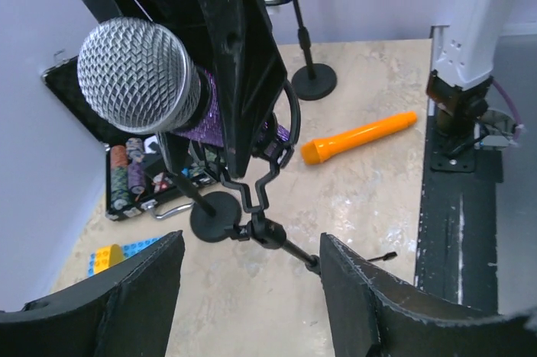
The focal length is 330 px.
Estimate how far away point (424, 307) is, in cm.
6.9
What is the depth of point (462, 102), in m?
0.50
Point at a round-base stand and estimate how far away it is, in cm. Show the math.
Position in the image: (208, 225)
Edges: (196, 235), (234, 197)
Size in pixels = √((234 - 196)² + (235 - 197)²) = 54 px
Real size ≈ 10.7 cm
Depth = focal length × real size / size in pixels = 330 × 10.7 / 54 = 65.4 cm
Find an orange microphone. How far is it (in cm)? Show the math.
Position in the image: (321, 149)
Edges: (302, 157), (413, 112)
Size in pixels = √((413 - 302)² + (157 - 112)²) = 120 px
Real size ≈ 23.5 cm
Depth = focal length × real size / size in pixels = 330 × 23.5 / 120 = 64.6 cm
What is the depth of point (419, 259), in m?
0.53
